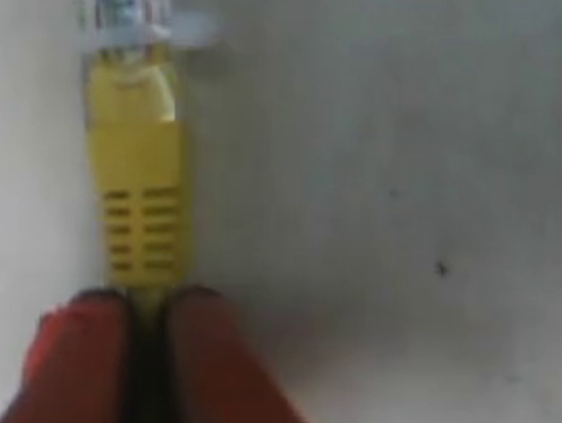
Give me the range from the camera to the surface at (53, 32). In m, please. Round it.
The surface at (53, 32) sits about 0.13 metres away.
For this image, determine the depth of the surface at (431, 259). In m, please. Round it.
Around 0.12 metres.
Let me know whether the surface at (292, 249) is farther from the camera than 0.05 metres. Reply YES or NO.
YES.
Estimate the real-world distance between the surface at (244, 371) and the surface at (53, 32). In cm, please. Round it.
5 centimetres or so.
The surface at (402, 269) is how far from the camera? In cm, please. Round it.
I'd estimate 13 centimetres.
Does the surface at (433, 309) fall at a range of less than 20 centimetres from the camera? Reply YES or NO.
YES.
